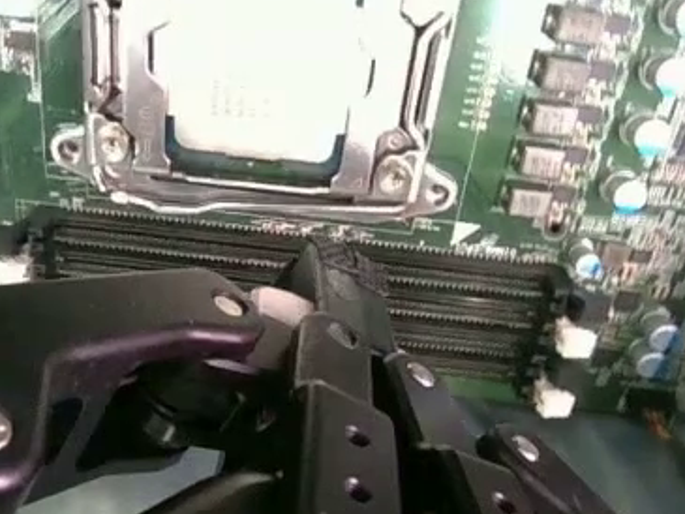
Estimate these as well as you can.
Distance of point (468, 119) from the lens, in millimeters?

approx. 186 millimeters

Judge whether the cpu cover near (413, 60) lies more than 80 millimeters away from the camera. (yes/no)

yes

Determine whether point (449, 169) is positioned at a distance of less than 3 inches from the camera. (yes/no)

no

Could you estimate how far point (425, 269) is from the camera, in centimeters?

approx. 20.2 centimeters

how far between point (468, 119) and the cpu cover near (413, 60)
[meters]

approx. 0.021 meters

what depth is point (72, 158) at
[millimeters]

approx. 188 millimeters

